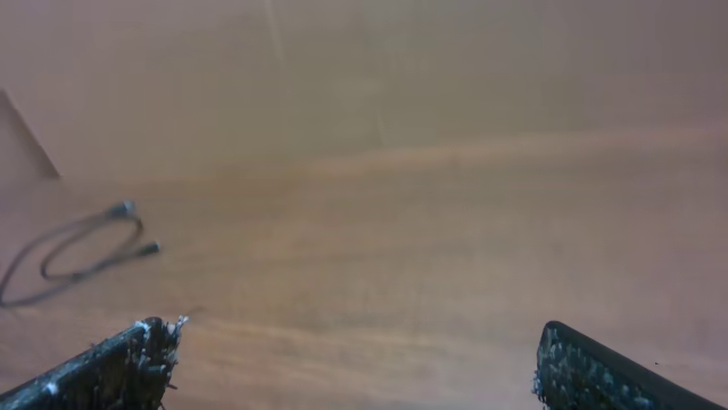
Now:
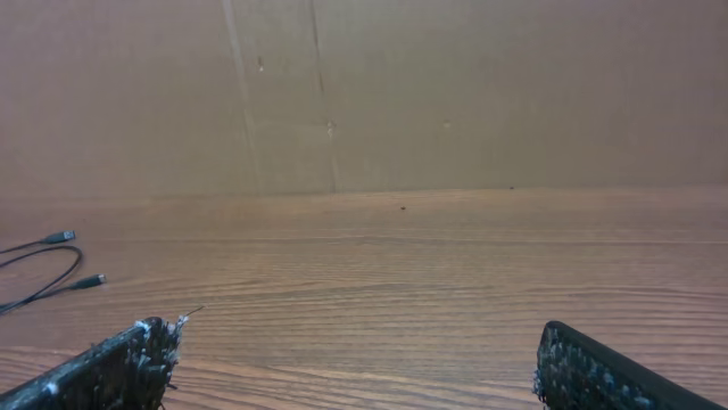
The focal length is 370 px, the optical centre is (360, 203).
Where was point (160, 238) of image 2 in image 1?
[210, 205]
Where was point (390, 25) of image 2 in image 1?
out of view
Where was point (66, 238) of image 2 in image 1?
[127, 208]
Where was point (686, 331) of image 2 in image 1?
out of view
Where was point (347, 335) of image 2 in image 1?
[398, 299]
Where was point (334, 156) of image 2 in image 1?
[376, 110]
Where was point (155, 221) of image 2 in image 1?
[204, 188]
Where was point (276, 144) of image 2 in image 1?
[315, 101]
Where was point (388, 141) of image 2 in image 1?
[433, 90]
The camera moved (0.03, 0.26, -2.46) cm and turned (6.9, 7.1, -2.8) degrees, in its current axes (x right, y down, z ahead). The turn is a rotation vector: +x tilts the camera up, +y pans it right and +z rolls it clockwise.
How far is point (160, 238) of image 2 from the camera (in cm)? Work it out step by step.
In image 1: (210, 205)
Lens distortion: small
Without the rotation = (210, 205) rotated by (-6.9, -7.1, 2.8) degrees = (151, 242)
Disparity in x = 151 - 160 = -9 px, too small to triangulate
Depth by eye ≈ 57.4 cm
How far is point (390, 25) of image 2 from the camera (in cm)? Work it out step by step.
In image 1: out of view, so can't triangulate
Depth by eye ≈ 53.9 cm
